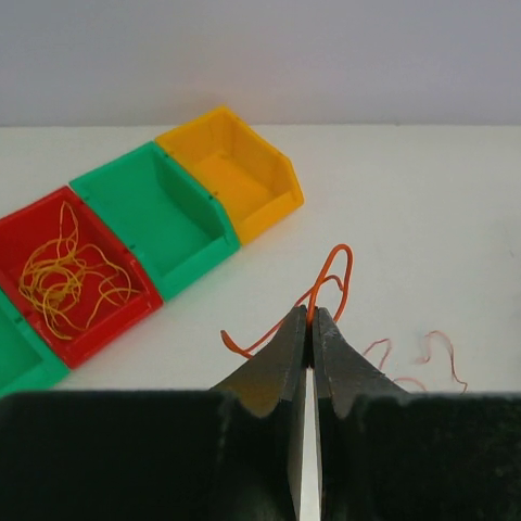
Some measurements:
Is the green tray near (173, 225) more than 0.22 m in width? (yes/no)
Answer: no
which of the green tray near (173, 225) and the red tray near (3, 244) does the camera see from farther away
Answer: Of the green tray near (173, 225) and the red tray near (3, 244), the more remote from the camera is the green tray.
How long does the green tray near (173, 225) measure from end to end?
Answer: The maximum extent of the green tray near (173, 225) is roughly 0.181 m.
Quick one: depth of the yellow bin near (252, 179)?
Answer: The distance from the camera to the yellow bin near (252, 179) is 0.647 m.
